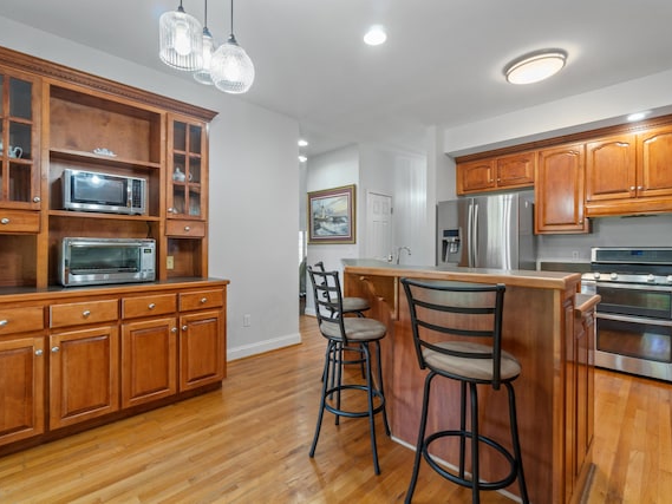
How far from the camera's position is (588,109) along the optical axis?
336 cm

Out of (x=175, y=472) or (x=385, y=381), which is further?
(x=385, y=381)

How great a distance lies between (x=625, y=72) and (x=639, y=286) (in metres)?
1.95

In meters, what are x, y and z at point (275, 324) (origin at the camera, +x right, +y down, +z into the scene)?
(-0.71, 0.85, 3.95)

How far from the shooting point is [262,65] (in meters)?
2.90

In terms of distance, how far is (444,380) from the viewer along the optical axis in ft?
6.10

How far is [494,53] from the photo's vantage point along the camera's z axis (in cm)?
270

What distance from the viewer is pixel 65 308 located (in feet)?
6.82

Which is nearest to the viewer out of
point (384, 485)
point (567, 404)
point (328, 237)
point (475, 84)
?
point (567, 404)

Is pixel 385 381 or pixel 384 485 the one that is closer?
pixel 384 485

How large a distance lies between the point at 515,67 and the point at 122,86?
314cm

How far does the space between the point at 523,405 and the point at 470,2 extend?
2373 millimetres

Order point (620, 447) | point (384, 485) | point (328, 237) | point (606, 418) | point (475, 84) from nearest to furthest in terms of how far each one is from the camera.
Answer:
point (384, 485)
point (620, 447)
point (606, 418)
point (475, 84)
point (328, 237)

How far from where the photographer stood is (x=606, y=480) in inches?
70.0

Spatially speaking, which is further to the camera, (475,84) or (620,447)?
(475,84)

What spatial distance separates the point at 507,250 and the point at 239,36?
3.36m

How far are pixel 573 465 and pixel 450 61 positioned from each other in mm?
2883

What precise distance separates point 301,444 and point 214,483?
53 cm

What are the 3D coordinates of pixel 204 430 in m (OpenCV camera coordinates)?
(-0.87, 1.18, 2.23)

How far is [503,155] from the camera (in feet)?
13.8

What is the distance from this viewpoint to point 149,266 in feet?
8.76

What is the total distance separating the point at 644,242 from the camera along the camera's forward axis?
3.53m

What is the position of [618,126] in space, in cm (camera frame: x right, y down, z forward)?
(285, -127, 341)
